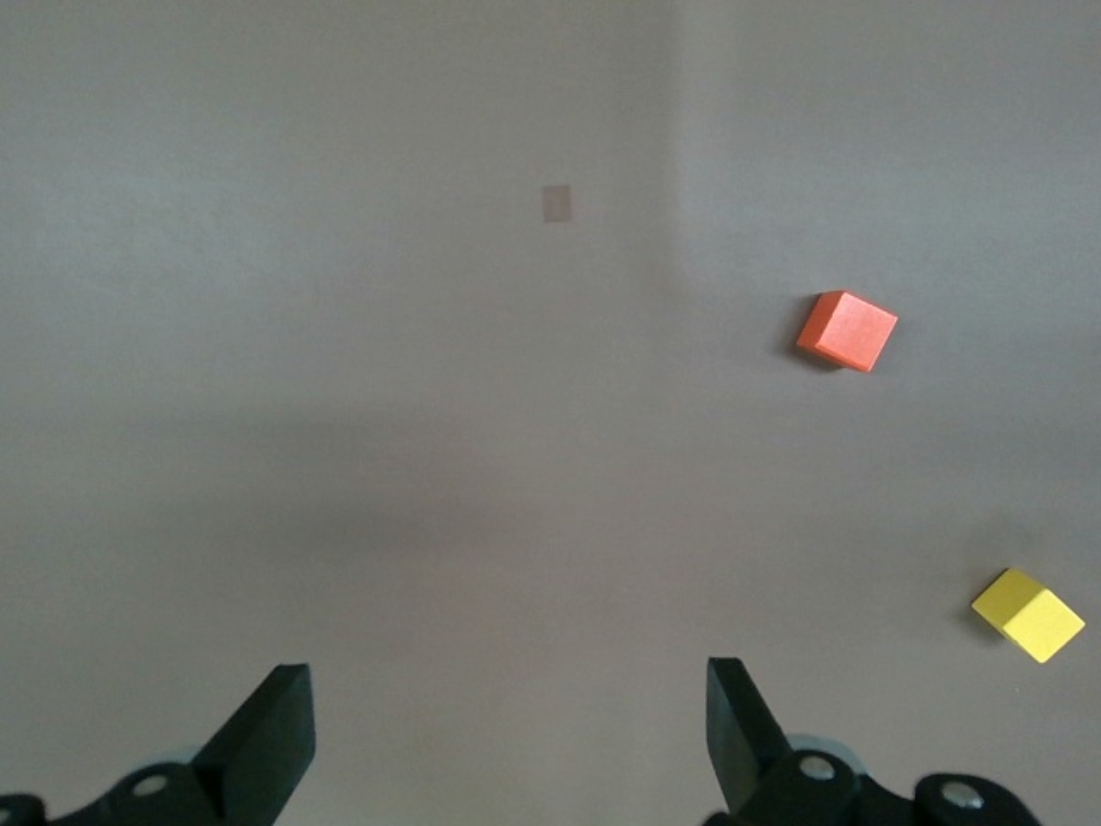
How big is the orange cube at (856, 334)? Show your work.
True size ≈ 6.0 cm
Edges: (812, 313), (881, 347)
Size in pixels = sqrt((881 - 812)^2 + (347 - 313)^2) = 77 px
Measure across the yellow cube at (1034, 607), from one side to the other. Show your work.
True size ≈ 5.1 cm
Edges: (1008, 637), (1049, 590)
Size in pixels = sqrt((1049 - 1008)^2 + (637 - 590)^2) = 62 px
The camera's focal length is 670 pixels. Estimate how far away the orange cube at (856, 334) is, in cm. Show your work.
Distance = focal length * true size / size in pixels = 670 * 6.0 / 77 = 52.2 cm
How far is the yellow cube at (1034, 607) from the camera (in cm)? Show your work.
Distance = focal length * true size / size in pixels = 670 * 5.1 / 62 = 55.1 cm
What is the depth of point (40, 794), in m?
0.651
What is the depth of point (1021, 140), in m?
0.539
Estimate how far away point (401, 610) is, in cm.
61.4
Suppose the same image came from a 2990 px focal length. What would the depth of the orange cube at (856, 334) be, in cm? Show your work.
Distance = focal length * true size / size in pixels = 2990 * 6.0 / 77 = 233.0 cm
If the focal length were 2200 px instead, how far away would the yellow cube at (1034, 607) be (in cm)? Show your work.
Distance = focal length * true size / size in pixels = 2200 * 5.1 / 62 = 181.0 cm
